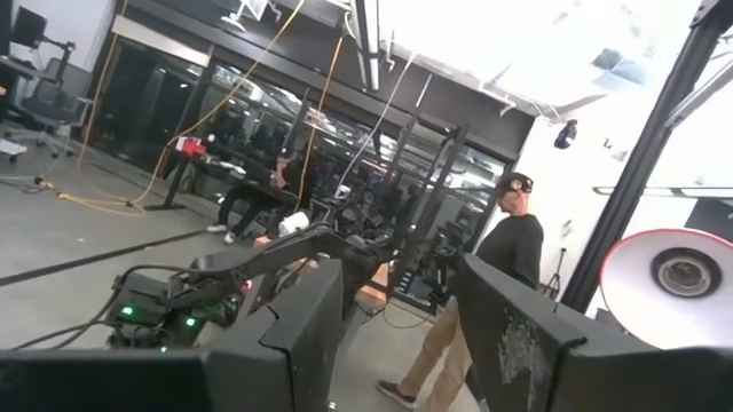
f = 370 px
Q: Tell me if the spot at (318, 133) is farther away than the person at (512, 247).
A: yes
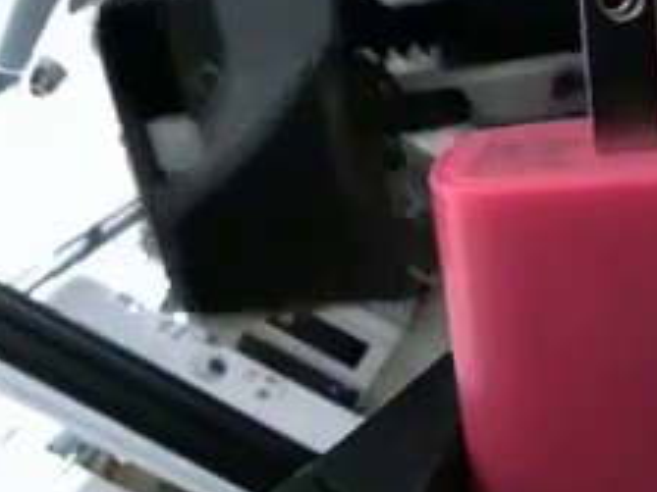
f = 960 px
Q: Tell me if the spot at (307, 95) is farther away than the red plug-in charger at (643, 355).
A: yes
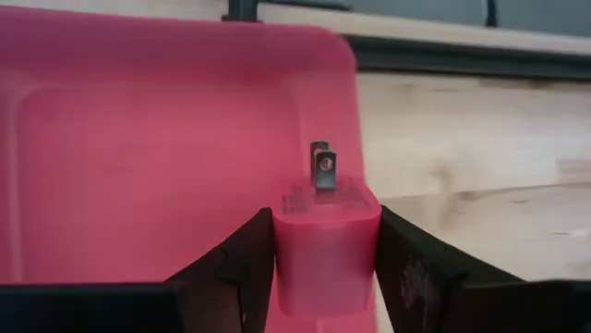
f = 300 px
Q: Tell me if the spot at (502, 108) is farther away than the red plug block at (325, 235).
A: yes
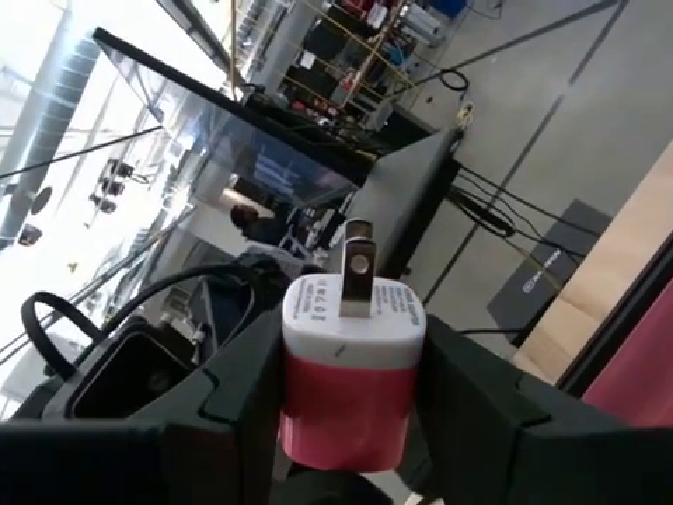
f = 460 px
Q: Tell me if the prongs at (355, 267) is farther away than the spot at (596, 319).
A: no
